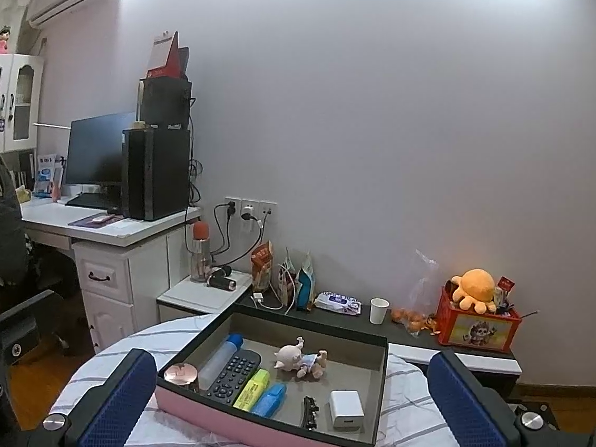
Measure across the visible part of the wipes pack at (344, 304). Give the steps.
Actual size: about 19.3 cm
Edges: (315, 298), (360, 308)
Size in pixels = sqrt((360 - 315)^2 + (308 - 298)^2) = 46 px
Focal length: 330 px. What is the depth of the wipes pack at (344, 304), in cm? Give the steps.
Depth = focal length * actual size / size in pixels = 330 * 19.3 / 46 = 138.5 cm
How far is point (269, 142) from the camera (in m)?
1.300
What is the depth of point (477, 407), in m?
0.077
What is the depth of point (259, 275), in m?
1.379
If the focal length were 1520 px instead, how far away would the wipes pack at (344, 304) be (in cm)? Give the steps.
Depth = focal length * actual size / size in pixels = 1520 * 19.3 / 46 = 637.7 cm
